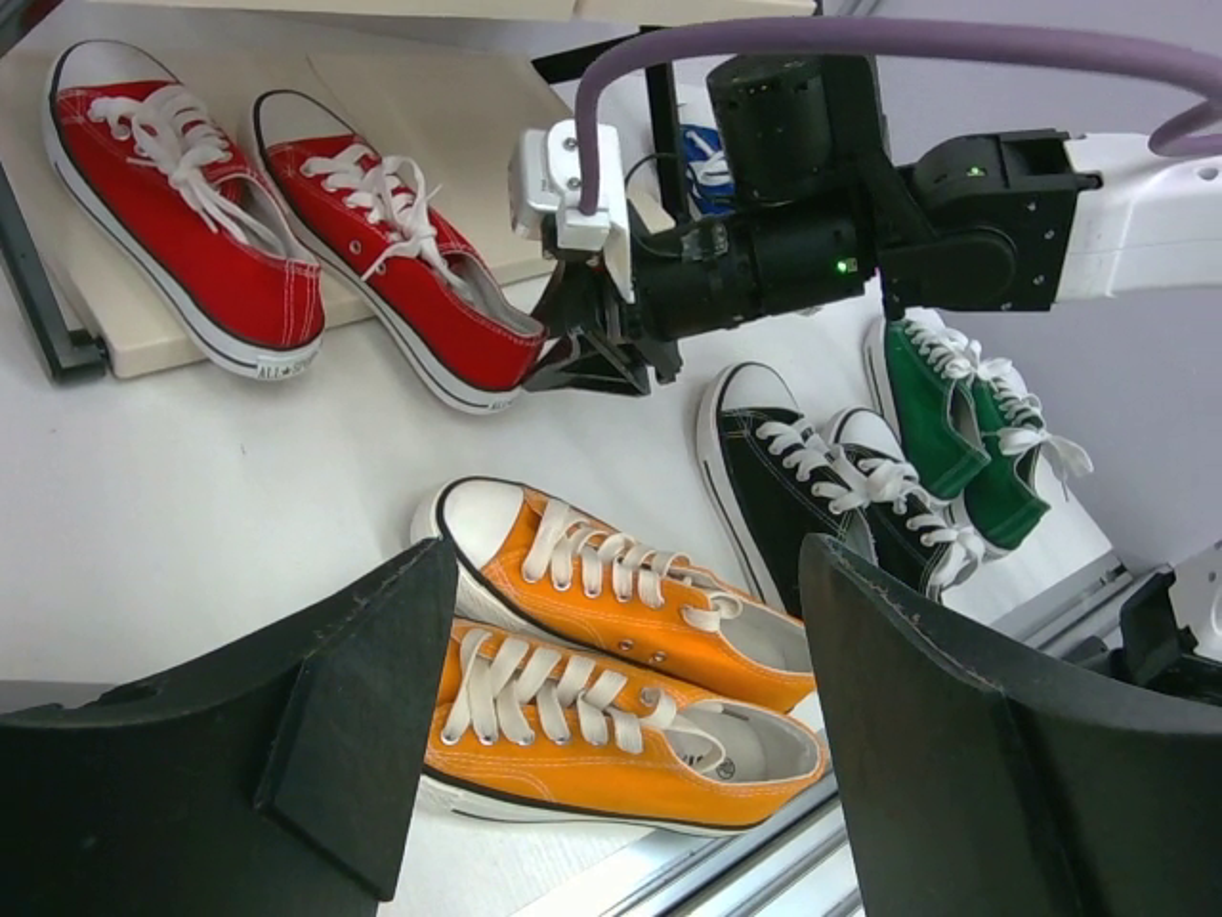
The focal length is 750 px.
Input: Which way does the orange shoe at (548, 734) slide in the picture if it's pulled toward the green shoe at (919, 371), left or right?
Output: right
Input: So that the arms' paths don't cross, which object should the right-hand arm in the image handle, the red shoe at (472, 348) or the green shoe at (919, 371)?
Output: the green shoe
